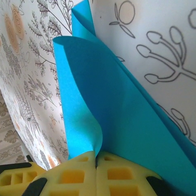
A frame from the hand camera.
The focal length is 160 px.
Operator: distance from camera to the folded teal paper at (125, 123)?
1: 0.067 m
2: 0.127 m
Robot: 1
Operator: What's the distance from my viewpoint to point (120, 52)?
1: 0.059 m
2: 0.107 m
Robot: 1
Operator: Tell me the distance between the camera and point (167, 135).
1: 0.098 m
2: 0.054 m
Robot: 2
